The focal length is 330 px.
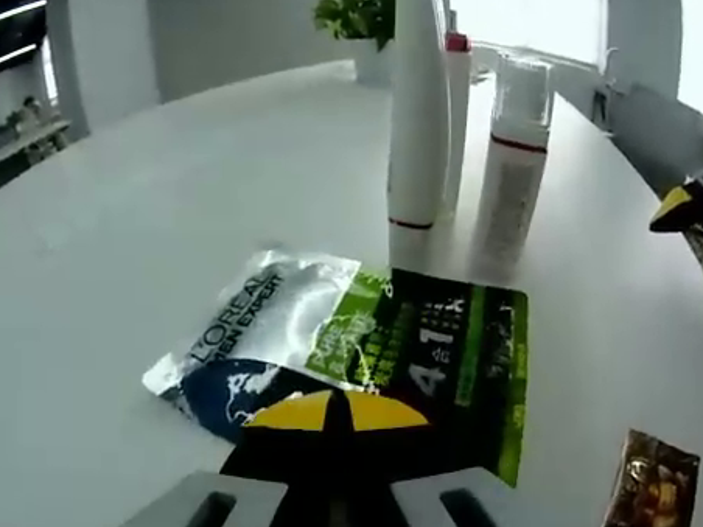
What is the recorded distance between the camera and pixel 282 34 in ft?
6.579

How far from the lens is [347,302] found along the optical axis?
164 mm

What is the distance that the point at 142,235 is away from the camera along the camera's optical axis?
0.225 metres

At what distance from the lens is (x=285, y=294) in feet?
0.563

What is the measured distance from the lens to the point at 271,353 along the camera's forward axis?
14.1 centimetres

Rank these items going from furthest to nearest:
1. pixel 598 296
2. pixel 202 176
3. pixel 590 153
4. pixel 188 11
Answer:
pixel 188 11
pixel 590 153
pixel 202 176
pixel 598 296

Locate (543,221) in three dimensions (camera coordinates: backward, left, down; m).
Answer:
(-0.233, -0.155, -0.031)

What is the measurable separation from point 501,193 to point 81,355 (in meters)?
0.237

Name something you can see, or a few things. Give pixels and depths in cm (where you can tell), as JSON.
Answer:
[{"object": "tall tube", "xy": [416, 69], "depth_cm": 11.7}, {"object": "round white table", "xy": [55, 317], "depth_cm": 15.1}, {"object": "green sachet", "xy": [451, 349], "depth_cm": 14.0}, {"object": "potted plant", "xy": [363, 6], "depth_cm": 65.8}, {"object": "red band", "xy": [518, 145]}, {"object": "red-capped bottle", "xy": [458, 115], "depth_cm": 17.9}]

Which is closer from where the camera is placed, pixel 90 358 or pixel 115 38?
pixel 90 358

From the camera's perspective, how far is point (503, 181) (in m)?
0.140

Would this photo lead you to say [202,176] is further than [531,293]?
Yes

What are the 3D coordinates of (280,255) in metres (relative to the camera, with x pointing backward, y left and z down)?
(-0.202, 0.044, -0.005)

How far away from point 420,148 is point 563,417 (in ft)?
0.450

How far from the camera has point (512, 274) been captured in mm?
185

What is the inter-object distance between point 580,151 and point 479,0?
194.6 cm

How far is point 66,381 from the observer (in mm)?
117

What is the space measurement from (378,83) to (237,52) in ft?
7.012
